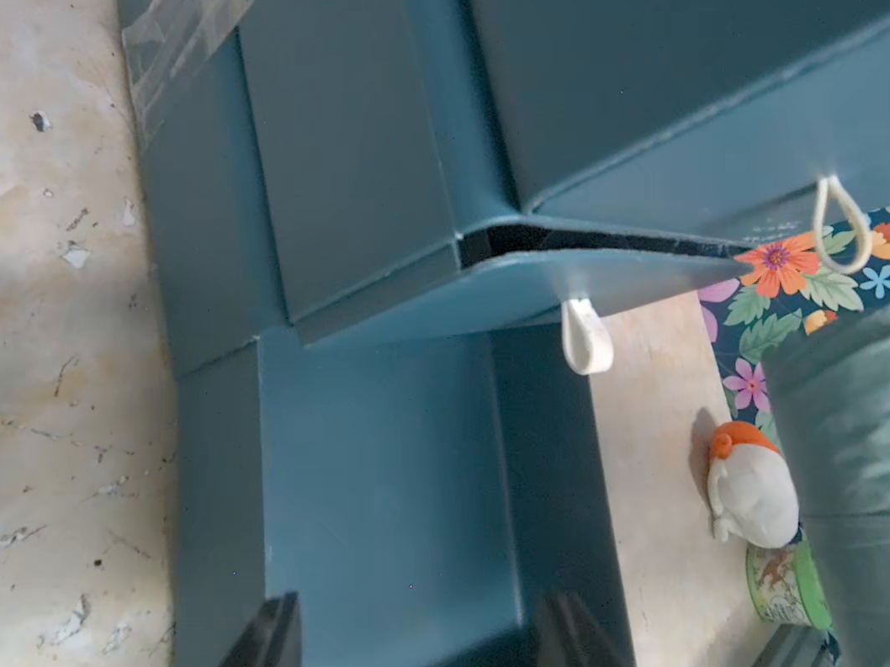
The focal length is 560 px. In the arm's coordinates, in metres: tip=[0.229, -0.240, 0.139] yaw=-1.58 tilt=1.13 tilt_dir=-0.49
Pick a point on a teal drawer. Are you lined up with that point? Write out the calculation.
Teal drawer: at (392, 479)
Where the gripper would land if lowered straight down: (145, 613)
Error right in the image ≈ 0.089 m
Error up in the image ≈ 0.048 m
Image right, in the arm's axes = (cos(yaw), sin(yaw)) = (cos(-1.58), sin(-1.58)) = (-0.009, -1.000)
Image up, in the arm's axes = (-sin(yaw), cos(yaw)) = (1.000, -0.009)
Move = error right × image right + error up × image up = 0.089 × (-0.009, -1.000) + 0.048 × (1.000, -0.009) = (0.047, -0.089) m
Target = tip + move = (0.229, -0.240) + (0.047, -0.089) = (0.276, -0.329) m
Distance to move = √(0.047² + (-0.089)²) = 0.101 m
Lined up (within 0.02 m)? 0.101 ≥ 0.02, so no
